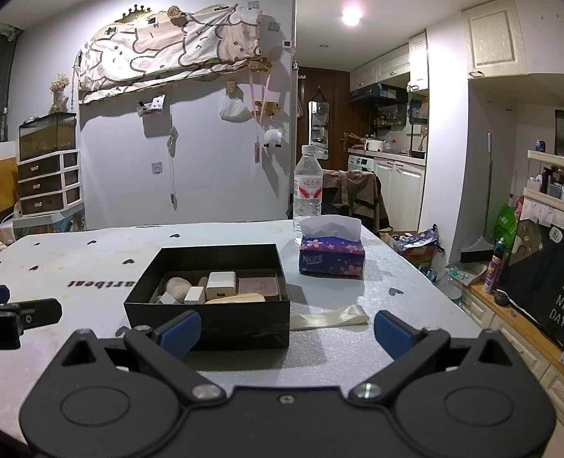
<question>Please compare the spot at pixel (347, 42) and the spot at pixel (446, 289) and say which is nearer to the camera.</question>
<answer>spot at pixel (446, 289)</answer>
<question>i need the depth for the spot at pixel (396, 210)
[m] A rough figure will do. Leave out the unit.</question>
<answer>2.2</answer>
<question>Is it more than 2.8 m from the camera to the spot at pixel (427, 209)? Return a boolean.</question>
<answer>False</answer>
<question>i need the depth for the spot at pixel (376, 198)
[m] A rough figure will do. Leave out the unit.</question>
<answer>1.3</answer>
